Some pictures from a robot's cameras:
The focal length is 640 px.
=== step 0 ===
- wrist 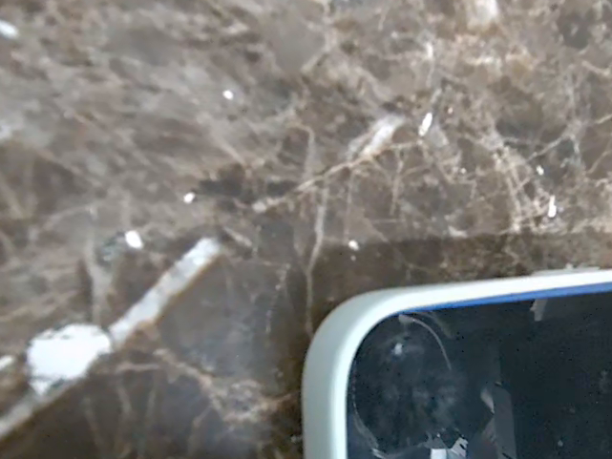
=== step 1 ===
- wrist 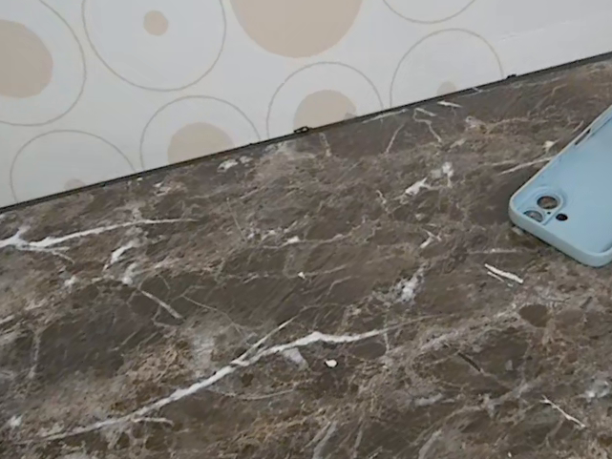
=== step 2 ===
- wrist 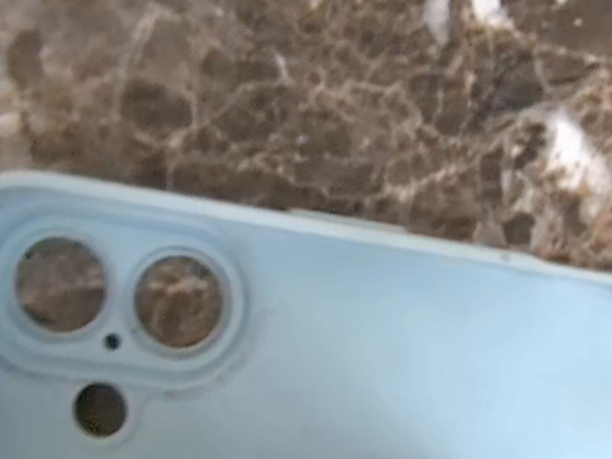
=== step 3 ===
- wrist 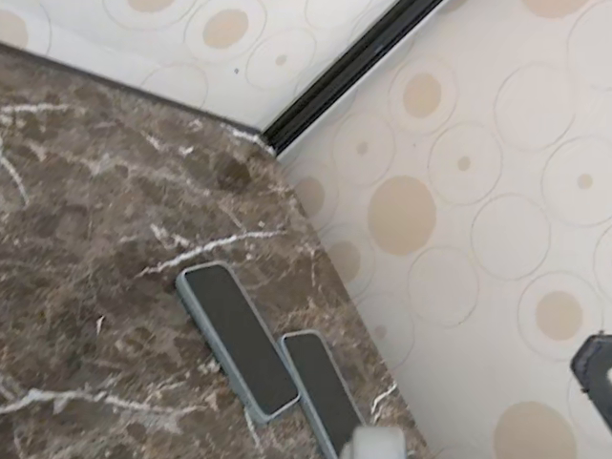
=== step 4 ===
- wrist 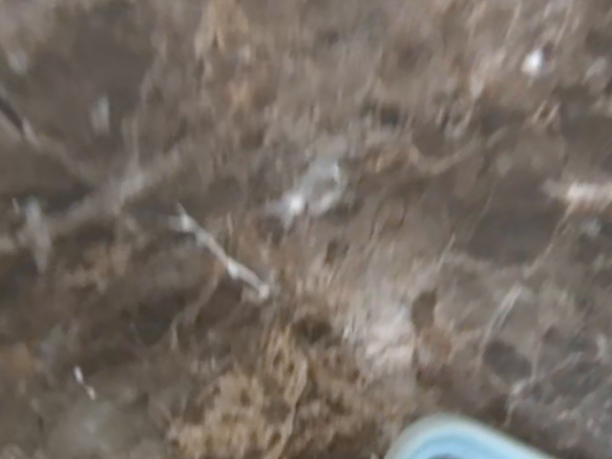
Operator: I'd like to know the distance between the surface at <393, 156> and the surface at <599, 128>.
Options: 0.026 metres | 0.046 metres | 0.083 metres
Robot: 0.046 metres
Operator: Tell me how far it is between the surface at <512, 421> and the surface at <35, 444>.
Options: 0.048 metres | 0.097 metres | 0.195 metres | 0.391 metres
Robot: 0.097 metres
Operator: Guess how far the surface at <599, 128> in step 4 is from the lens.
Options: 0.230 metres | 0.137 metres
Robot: 0.137 metres
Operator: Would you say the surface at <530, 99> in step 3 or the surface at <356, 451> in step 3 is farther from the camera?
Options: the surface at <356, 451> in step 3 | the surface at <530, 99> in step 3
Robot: the surface at <530, 99> in step 3
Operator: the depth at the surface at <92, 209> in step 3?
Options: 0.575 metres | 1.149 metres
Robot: 0.575 metres
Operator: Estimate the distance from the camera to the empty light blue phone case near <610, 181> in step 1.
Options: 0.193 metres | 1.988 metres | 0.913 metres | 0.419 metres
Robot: 0.419 metres
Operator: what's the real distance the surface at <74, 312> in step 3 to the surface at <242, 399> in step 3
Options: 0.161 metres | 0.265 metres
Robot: 0.161 metres
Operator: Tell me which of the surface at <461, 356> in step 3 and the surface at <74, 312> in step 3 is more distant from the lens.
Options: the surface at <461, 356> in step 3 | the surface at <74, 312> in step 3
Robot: the surface at <461, 356> in step 3
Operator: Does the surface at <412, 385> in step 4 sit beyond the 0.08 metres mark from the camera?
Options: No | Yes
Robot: Yes
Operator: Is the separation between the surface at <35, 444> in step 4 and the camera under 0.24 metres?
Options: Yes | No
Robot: Yes
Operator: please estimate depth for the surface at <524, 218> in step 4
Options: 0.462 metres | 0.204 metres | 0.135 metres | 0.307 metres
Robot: 0.135 metres
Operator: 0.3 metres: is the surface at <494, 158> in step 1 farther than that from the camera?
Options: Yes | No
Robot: Yes
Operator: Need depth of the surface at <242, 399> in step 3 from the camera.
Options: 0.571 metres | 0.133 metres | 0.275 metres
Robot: 0.571 metres
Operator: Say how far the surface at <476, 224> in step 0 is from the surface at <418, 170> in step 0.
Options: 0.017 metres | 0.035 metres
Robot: 0.017 metres
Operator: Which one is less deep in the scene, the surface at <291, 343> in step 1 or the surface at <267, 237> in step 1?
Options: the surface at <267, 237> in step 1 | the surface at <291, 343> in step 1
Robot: the surface at <291, 343> in step 1
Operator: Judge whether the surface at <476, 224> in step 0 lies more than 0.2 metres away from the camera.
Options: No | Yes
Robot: No
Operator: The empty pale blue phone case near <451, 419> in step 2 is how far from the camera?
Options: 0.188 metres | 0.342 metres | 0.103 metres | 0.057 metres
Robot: 0.103 metres
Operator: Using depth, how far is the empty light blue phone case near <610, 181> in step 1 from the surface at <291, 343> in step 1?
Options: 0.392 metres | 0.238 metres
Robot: 0.238 metres
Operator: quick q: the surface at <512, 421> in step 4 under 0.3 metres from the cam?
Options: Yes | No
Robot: Yes
